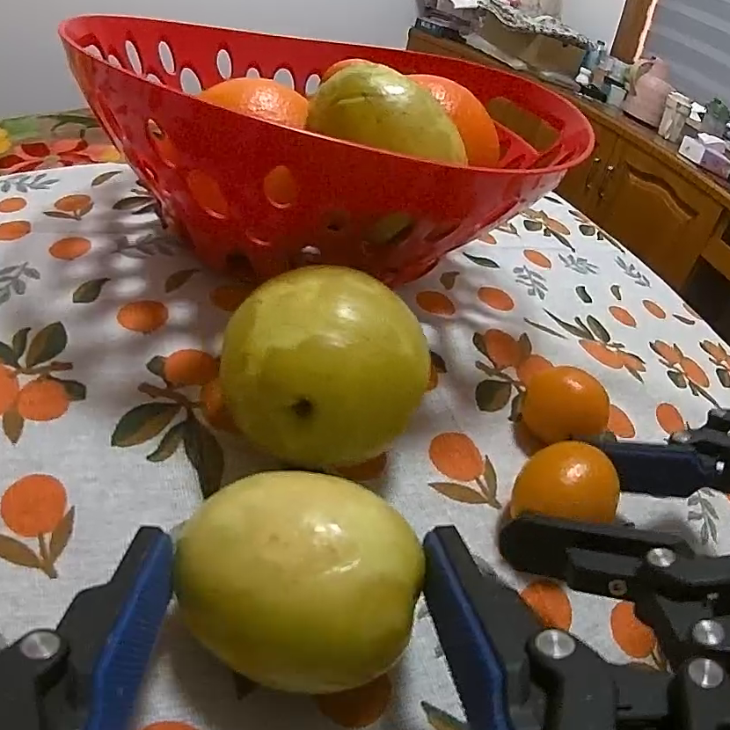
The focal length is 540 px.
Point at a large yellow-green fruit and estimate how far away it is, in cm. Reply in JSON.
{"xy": [325, 364], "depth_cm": 13.4}
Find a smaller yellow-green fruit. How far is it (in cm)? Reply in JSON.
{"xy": [299, 580], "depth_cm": 9.6}
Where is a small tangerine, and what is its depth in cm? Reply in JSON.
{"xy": [564, 478], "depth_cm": 14.9}
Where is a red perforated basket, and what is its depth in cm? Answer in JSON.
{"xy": [480, 193], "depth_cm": 15.8}
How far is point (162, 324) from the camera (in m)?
0.209
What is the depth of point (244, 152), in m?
0.147
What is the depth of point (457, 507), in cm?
17.1
